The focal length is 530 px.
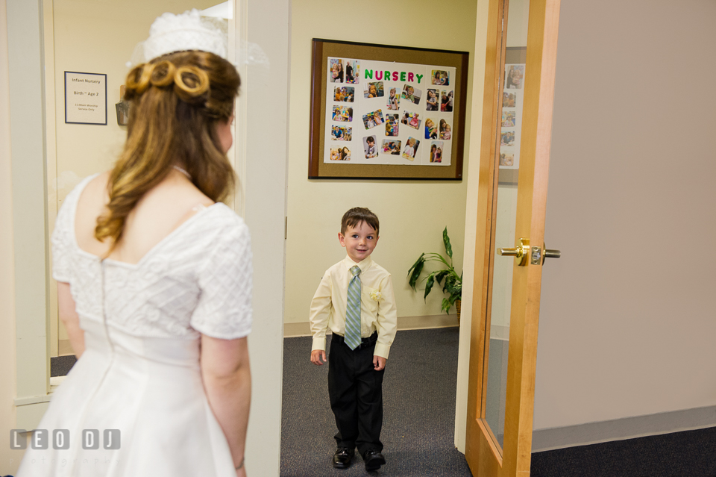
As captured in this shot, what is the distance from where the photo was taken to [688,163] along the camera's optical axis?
2.39m

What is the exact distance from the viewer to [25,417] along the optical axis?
157cm

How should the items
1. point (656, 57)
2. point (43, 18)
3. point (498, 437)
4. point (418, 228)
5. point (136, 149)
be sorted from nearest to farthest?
point (136, 149)
point (43, 18)
point (498, 437)
point (656, 57)
point (418, 228)

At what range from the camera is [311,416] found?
2.59 metres

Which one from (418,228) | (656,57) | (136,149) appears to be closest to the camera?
(136,149)

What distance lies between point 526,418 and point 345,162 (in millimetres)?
2412

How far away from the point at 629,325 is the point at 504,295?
38.3 inches

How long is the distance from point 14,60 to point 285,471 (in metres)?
1.70

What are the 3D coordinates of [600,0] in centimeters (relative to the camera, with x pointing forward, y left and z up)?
(217, -100, 98)

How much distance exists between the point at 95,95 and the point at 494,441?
5.62 feet

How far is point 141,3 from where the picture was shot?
136cm

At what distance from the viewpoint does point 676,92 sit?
2.33 m

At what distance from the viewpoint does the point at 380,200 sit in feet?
12.4

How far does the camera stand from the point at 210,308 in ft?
2.81

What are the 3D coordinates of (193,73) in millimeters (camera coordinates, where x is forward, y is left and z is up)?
(864, 270, 271)

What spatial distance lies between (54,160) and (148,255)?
2.79 ft

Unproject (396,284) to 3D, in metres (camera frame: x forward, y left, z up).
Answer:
(3.95, -0.29, -0.35)

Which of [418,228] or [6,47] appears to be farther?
[418,228]

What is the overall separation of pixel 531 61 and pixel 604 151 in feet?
3.00

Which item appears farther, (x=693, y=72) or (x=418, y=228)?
(x=418, y=228)

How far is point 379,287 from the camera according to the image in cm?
213

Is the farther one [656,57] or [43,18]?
[656,57]

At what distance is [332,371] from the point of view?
2.17 meters
